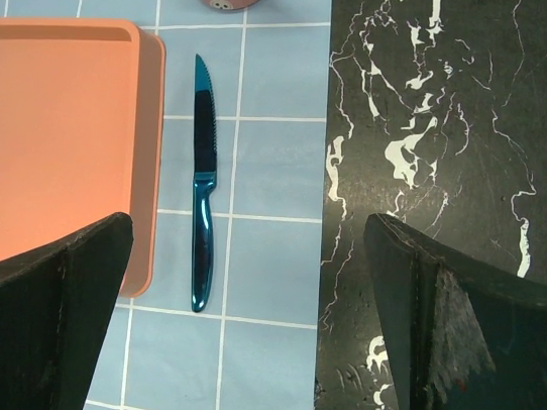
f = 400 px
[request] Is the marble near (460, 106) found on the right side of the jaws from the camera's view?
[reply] yep
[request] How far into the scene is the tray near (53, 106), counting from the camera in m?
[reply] 0.351
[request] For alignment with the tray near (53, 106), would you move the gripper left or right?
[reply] left
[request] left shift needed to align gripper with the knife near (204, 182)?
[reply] yep
